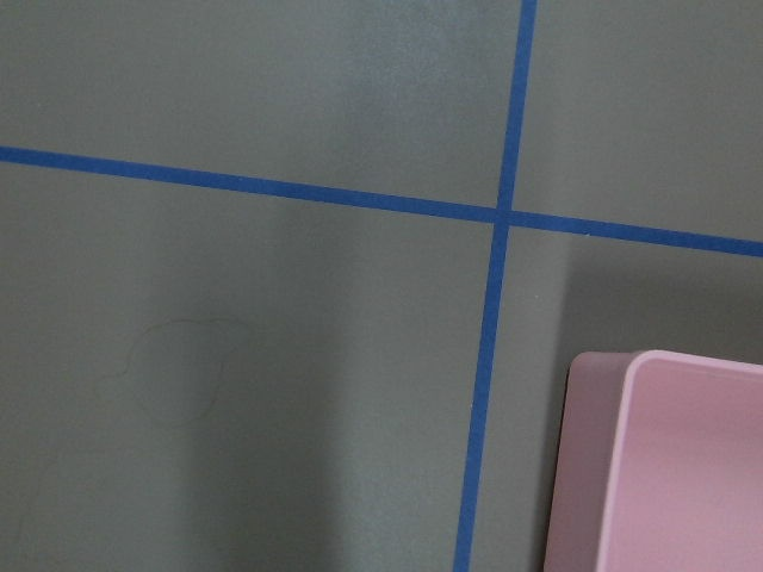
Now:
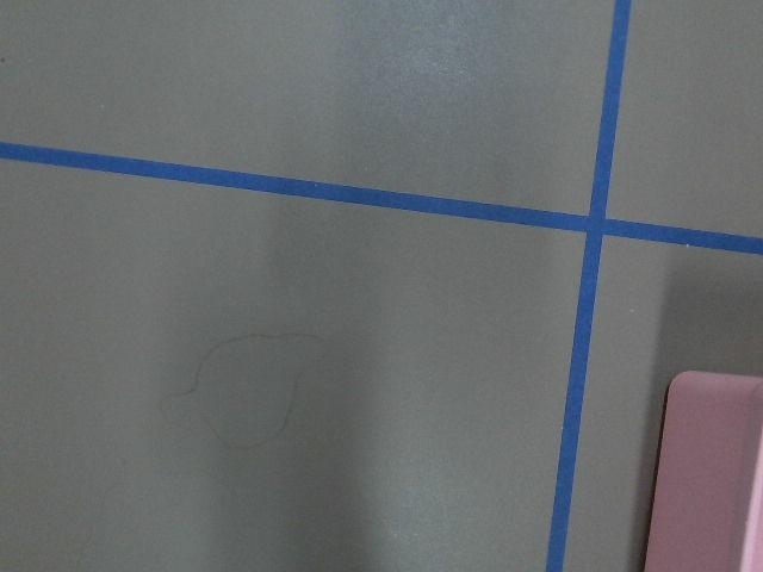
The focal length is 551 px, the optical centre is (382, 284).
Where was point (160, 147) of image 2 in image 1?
[93, 143]
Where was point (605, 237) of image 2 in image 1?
[511, 228]
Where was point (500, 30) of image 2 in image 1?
[414, 34]
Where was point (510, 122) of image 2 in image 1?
[424, 120]
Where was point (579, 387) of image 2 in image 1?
[488, 368]
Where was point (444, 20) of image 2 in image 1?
[361, 25]
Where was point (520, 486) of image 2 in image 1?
[432, 461]
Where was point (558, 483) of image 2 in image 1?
[468, 457]
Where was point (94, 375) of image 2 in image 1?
[30, 359]
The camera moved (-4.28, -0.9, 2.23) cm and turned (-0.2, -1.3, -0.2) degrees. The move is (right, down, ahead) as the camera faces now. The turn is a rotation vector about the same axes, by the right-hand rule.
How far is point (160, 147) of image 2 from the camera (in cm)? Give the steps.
Match in image 1: (93, 143)
Lens distortion: small
Without the rotation = (93, 143) rotated by (0.2, 1.3, 0.2) degrees = (109, 142)
Shift in x = 109 - 160 = -51 px
Pixels from centre = 109 - 382 = -273 px
Depth = (focal length * move right - pixels from centre * move ahead) / shift = (551 * (-4.28) - (-273) * 2.23) / (-51) = (-2358.28 - (-608.79)) / (-51) = -1749.49 / (-51) = 34.3 cm
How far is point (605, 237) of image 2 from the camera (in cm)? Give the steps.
Match in image 1: (511, 228)
Lens distortion: small
Without the rotation = (511, 228) rotated by (0.2, 1.3, 0.2) degrees = (525, 226)
Shift in x = 525 - 605 = -80 px
Pixels from centre = 525 - 382 = 143 px
Depth = (focal length * move right - pixels from centre * move ahead) / shift = (551 * (-4.28) - 143 * 2.23) / (-80) = (-2358.28 - 318.89) / (-80) = -2677.17 / (-80) = 33.5 cm
